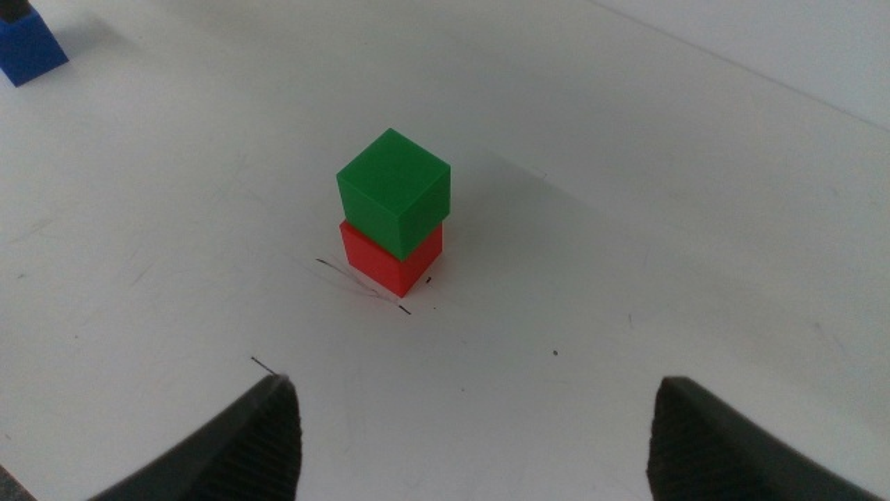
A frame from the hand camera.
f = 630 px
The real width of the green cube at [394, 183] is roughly 6.7 centimeters.
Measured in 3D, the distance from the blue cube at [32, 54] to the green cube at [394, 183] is 41.2 centimeters.
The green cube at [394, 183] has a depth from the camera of 37.1 centimeters.
